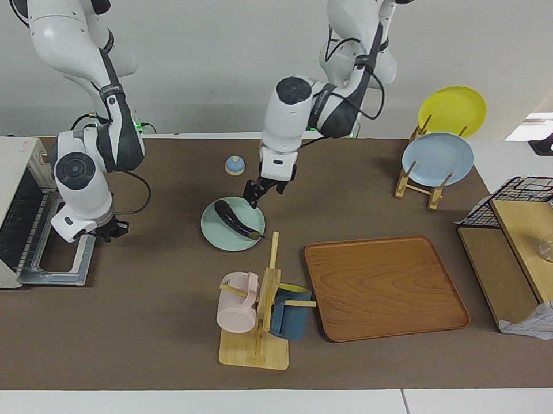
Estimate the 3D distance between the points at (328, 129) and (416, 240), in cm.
49.8
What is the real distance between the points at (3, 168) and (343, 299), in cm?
91.6
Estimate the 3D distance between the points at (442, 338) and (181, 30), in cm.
147.8
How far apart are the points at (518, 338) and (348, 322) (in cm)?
41.2
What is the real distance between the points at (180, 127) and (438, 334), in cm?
157.3
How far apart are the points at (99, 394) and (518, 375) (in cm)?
95.2
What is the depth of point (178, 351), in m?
0.834
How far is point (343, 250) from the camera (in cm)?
98.7
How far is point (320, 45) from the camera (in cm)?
162.8
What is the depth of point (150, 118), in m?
1.944
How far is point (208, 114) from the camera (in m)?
1.939
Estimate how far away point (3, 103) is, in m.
1.822
